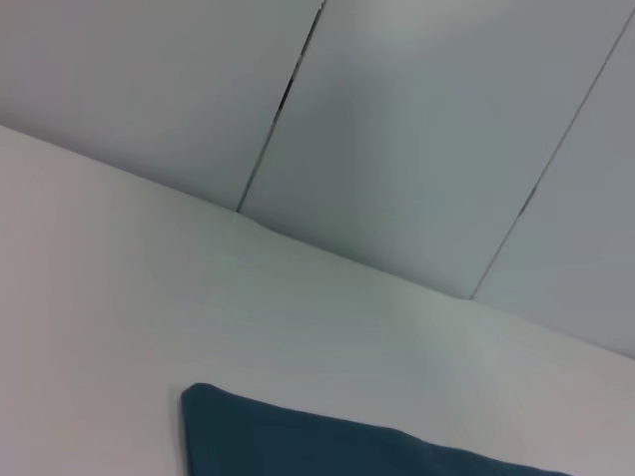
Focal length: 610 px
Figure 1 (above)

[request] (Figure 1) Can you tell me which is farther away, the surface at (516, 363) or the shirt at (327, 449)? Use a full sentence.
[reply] Looking at the surface at (516, 363) and the shirt at (327, 449), the one further back is the surface at (516, 363).
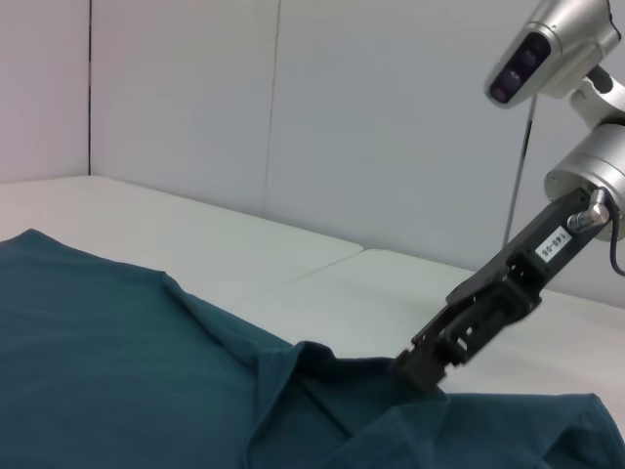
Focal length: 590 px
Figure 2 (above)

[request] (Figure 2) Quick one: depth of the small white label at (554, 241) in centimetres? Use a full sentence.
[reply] The small white label at (554, 241) lies at roughly 41.4 cm from the camera.
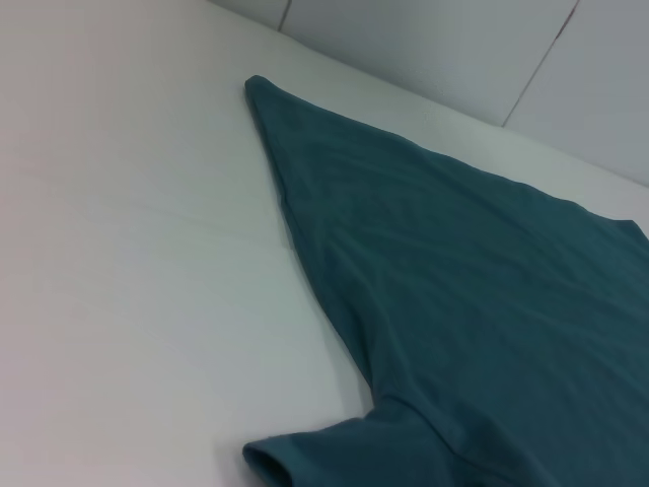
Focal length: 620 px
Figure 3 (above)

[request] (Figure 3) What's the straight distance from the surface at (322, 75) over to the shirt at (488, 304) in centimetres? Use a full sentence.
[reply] In the real scene, the surface at (322, 75) and the shirt at (488, 304) are separated by 44.6 cm, point to point.
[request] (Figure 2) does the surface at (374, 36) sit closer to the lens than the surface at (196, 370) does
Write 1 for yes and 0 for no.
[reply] 0
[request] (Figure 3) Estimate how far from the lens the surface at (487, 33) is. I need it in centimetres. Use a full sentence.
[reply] From the lens, the surface at (487, 33) is about 91.2 cm away.
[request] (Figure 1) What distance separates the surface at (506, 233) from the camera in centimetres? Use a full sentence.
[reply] From where the picture was taken, the surface at (506, 233) is about 91.7 cm away.
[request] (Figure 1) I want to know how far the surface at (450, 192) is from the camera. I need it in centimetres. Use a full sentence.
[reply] The surface at (450, 192) lies at roughly 87.8 cm from the camera.
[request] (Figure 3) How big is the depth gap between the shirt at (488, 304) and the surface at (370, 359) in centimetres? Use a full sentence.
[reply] The range offset of the shirt at (488, 304) beyond the surface at (370, 359) is 11.6 cm.
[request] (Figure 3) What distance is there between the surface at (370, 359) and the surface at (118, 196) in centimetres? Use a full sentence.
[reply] The Euclidean distance from the surface at (370, 359) to the surface at (118, 196) measures 16.5 cm.
